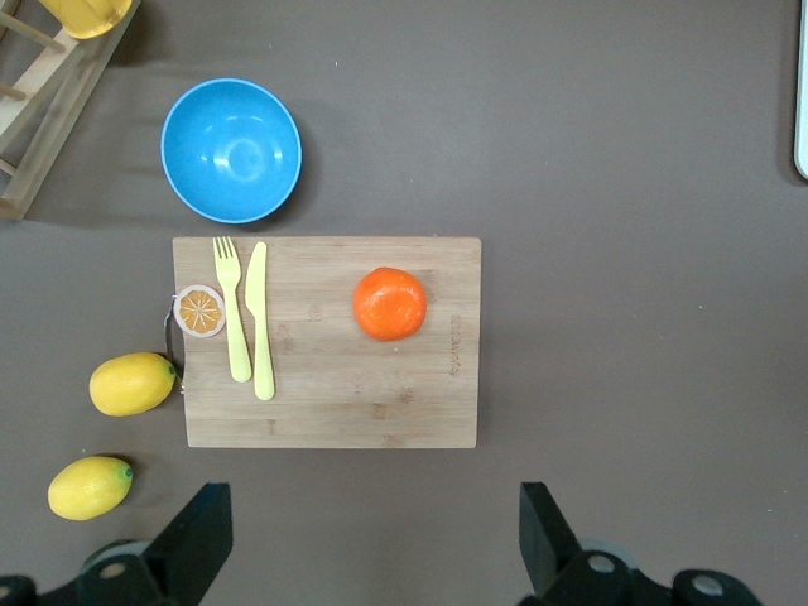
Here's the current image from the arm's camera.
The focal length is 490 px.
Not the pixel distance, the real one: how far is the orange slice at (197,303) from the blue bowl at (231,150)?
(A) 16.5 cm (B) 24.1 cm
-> A
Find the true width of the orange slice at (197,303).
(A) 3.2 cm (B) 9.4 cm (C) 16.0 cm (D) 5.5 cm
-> D
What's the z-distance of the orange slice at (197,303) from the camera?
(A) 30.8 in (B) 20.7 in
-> B
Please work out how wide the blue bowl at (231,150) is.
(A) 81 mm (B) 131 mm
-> B
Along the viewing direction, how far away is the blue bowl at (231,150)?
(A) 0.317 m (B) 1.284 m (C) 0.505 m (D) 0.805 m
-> C
